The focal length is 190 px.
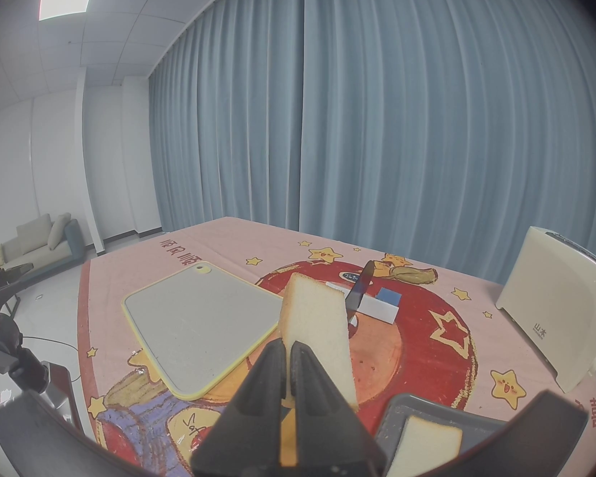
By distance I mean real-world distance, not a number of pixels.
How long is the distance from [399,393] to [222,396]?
17.2 centimetres

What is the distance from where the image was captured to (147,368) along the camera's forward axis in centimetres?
14.8

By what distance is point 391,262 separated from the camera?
0.41 m

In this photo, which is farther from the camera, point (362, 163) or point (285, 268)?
point (362, 163)

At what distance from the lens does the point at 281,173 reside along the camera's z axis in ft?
3.77

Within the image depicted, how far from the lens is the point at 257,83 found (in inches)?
41.40

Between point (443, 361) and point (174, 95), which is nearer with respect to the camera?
point (443, 361)

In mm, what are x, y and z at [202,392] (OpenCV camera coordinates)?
(-92, 150, 135)

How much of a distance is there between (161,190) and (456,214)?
351.5 cm

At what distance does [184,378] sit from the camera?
147mm

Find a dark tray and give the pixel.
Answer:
(406, 405)

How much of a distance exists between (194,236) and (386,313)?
1.871 feet

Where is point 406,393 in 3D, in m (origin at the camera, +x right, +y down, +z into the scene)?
(0.106, 0.146, 0.130)

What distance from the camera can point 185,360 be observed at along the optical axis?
16.7 cm

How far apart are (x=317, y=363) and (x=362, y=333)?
0.19 m

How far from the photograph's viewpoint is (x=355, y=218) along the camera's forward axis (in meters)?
1.01

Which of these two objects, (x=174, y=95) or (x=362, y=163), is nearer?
(x=362, y=163)

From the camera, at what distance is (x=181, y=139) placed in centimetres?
177.6
